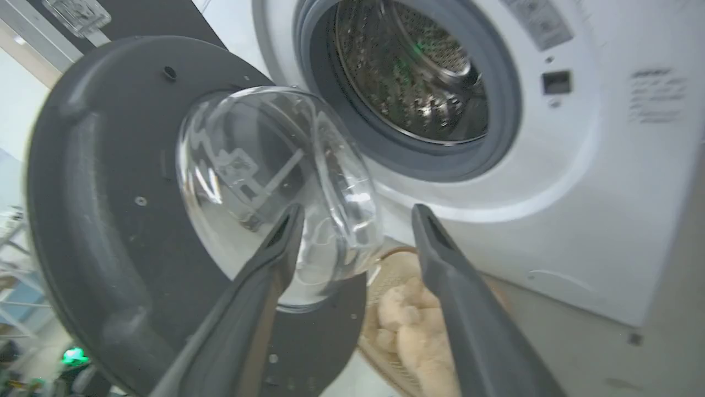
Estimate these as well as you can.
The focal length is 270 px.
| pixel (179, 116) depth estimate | 24.6 cm. |
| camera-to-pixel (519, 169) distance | 33.0 cm. |
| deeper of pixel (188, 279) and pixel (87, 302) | Pixel (188, 279). |
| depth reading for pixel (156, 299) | 18.6 cm. |
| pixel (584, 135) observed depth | 24.7 cm. |
